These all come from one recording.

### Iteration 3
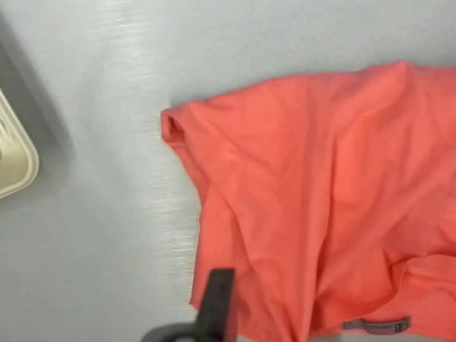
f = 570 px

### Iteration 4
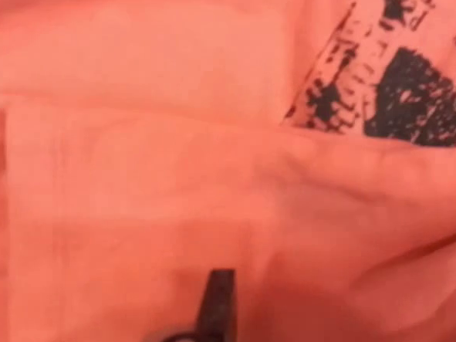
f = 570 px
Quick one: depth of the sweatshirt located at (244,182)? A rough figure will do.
21 centimetres.
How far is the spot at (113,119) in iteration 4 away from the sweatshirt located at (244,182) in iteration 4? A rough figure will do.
5 centimetres.
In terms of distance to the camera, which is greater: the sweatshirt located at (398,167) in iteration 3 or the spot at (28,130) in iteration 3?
The spot at (28,130) in iteration 3.
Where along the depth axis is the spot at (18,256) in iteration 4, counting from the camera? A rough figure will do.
21 centimetres.
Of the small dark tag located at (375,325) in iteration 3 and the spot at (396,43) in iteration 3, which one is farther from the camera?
The small dark tag located at (375,325) in iteration 3.
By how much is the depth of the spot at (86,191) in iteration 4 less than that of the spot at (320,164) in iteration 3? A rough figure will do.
23 centimetres.
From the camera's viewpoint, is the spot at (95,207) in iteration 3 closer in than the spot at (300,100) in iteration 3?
No.
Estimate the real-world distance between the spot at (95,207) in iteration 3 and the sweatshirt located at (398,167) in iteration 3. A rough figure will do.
27 centimetres.
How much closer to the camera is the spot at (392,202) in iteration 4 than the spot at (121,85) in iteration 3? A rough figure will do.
29 centimetres.
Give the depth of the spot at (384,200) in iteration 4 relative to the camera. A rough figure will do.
20 centimetres.
